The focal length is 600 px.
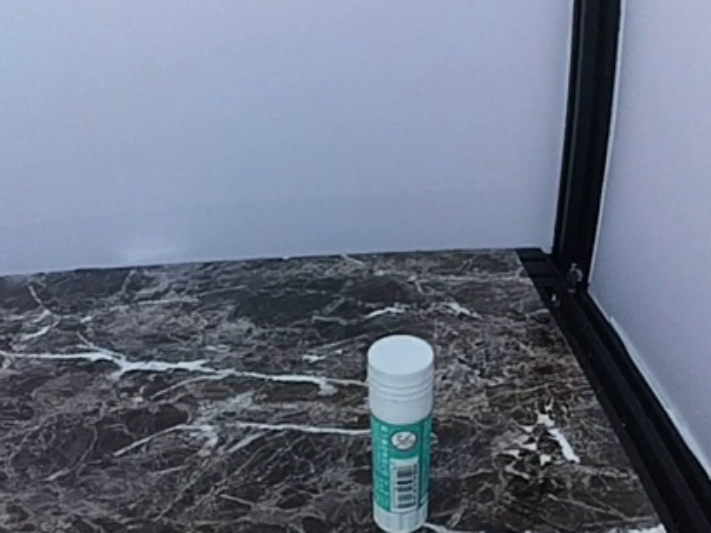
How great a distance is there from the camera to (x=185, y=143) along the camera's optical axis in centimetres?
47.7

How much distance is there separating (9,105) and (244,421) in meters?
0.363

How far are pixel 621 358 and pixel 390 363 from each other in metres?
0.279

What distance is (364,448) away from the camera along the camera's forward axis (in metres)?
0.285

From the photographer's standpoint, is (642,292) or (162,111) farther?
(162,111)

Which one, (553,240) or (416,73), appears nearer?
(416,73)

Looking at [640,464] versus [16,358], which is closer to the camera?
[640,464]

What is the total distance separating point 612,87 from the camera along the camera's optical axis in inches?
17.15

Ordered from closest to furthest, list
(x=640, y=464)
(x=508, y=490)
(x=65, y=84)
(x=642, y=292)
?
(x=508, y=490) → (x=640, y=464) → (x=642, y=292) → (x=65, y=84)

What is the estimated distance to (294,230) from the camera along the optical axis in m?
0.514

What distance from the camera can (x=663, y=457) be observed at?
0.283 metres

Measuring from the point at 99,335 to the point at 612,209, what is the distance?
405 millimetres

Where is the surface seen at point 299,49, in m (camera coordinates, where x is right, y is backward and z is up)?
(-0.044, -0.448, 0.171)

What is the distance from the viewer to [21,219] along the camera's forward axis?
19.55 inches

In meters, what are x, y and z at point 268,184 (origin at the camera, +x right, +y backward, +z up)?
(-0.073, -0.496, 0.069)

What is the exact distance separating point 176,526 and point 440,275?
0.902 ft

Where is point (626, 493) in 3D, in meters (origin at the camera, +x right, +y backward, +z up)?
(0.126, -0.243, -0.105)

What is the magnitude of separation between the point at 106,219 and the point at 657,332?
1.512 feet

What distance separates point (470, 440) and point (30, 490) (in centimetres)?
22.7

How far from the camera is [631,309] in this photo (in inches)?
16.66

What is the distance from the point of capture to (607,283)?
473 mm

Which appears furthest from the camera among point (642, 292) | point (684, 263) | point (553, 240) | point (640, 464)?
point (553, 240)

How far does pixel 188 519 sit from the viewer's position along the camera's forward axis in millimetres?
245
